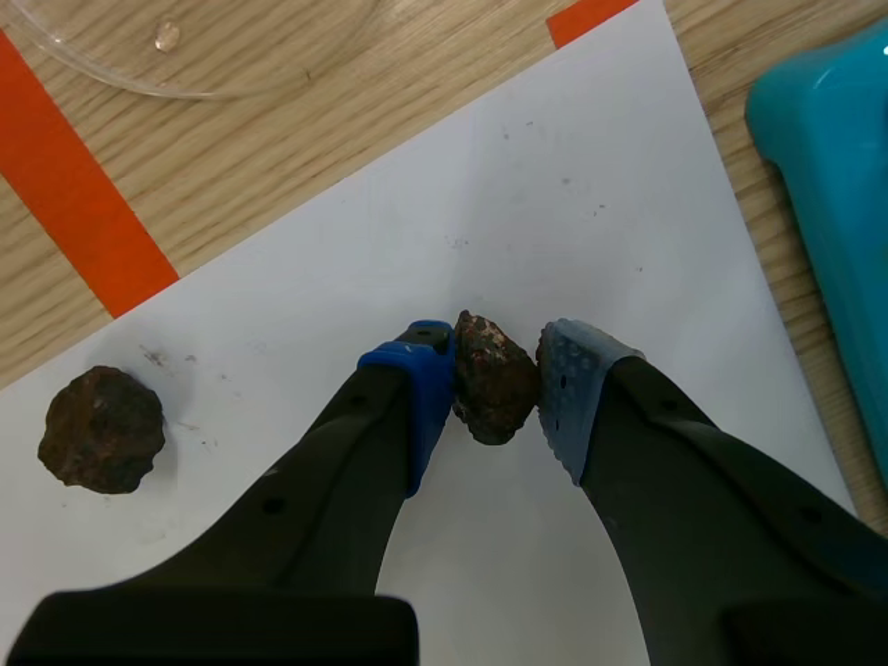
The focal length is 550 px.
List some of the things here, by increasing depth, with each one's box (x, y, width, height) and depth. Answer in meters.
teal plastic container: [746, 19, 142, 467]; 0.101 m
clear glass dish: [0, 0, 380, 99]; 0.109 m
orange tape strip: [0, 31, 178, 285]; 0.116 m
white paper sheet: [0, 0, 851, 666]; 0.118 m

